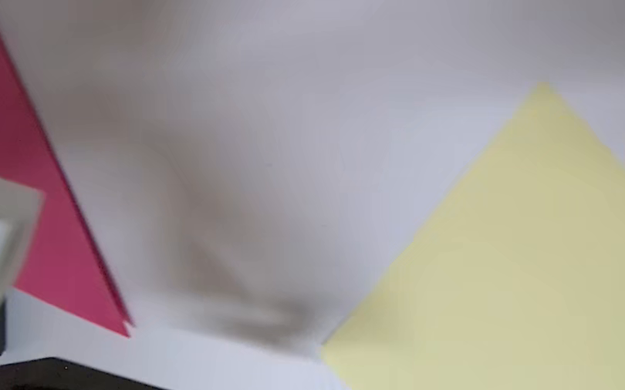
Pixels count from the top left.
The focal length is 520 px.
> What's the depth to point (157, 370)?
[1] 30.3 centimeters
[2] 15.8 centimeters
1
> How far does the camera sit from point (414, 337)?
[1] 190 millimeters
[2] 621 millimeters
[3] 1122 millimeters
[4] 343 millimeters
1
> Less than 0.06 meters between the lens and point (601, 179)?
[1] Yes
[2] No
2
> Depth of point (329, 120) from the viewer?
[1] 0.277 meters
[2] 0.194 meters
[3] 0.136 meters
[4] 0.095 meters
2
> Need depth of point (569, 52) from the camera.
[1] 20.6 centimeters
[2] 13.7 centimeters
2
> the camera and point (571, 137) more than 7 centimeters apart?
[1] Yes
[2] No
1
